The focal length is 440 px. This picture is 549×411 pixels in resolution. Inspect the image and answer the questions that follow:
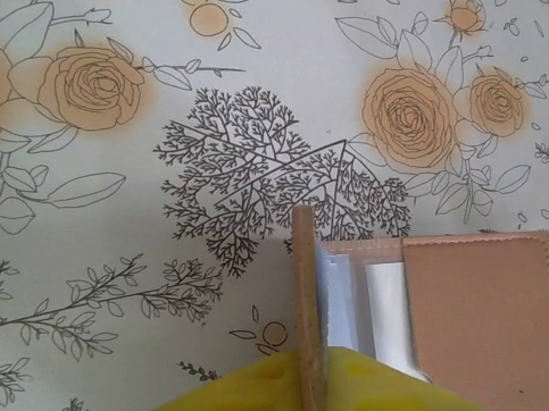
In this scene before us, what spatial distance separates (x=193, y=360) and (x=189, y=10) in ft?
0.356

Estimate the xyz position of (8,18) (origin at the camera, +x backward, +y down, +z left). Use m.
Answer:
(-0.131, -0.053, 0.075)

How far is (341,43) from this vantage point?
158mm

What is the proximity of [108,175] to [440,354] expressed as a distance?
4.38 inches

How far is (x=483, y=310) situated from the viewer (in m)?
0.134

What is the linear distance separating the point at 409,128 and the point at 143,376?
119 millimetres

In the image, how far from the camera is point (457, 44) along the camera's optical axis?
0.562 feet

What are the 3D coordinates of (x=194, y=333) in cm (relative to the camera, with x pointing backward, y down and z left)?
(-12.8, 3.6, 2.3)

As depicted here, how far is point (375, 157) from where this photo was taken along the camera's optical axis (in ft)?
0.502

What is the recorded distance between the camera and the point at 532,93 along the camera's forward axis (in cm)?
17.8

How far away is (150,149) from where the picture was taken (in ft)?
0.440

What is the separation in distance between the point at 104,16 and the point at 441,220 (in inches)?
5.09

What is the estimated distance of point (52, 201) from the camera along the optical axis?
125 mm

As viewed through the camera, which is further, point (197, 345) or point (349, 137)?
point (349, 137)

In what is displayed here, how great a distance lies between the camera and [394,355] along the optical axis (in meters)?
0.128

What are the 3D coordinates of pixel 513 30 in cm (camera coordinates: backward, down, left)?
(-18.1, -7.5, -10.2)

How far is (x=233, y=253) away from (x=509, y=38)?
0.483 ft

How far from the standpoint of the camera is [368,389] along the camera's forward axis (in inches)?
2.81

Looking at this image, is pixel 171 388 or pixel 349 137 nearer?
pixel 171 388

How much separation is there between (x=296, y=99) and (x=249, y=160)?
27 millimetres

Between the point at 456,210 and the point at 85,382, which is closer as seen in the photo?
the point at 85,382
